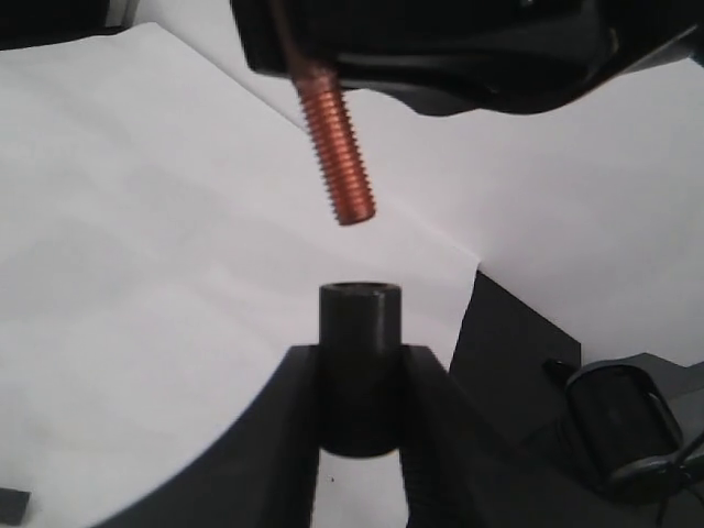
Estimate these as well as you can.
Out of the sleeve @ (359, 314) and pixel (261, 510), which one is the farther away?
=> Of the sleeve @ (359, 314) and pixel (261, 510), the one sitting further away is the sleeve @ (359, 314).
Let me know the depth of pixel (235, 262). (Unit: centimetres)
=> Looking through the camera, pixel (235, 262) is about 53 cm away.
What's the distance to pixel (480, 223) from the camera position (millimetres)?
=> The depth of pixel (480, 223) is 727 mm.
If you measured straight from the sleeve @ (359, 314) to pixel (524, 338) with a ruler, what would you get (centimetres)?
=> The direct distance between the sleeve @ (359, 314) and pixel (524, 338) works out to 63 cm.
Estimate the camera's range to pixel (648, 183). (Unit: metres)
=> Pixel (648, 183) lies at roughly 0.62 m from the camera.
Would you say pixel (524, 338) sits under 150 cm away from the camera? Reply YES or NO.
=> YES.
